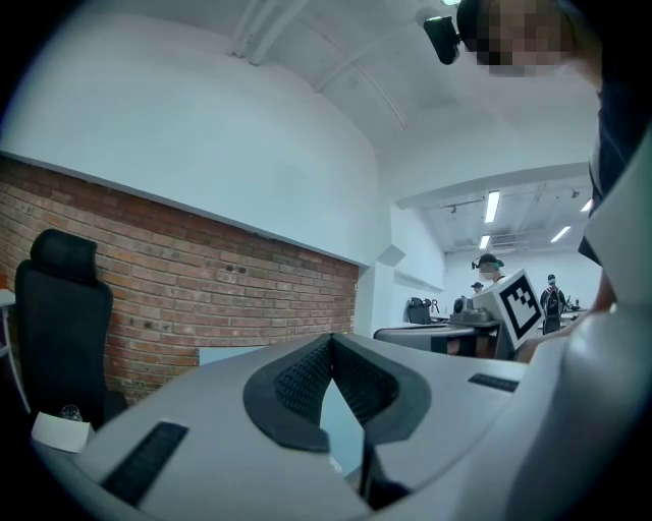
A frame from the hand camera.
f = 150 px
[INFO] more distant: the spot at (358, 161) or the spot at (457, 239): The spot at (457, 239).
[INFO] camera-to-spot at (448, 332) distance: 12 cm.
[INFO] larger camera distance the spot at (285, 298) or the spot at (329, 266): The spot at (329, 266).
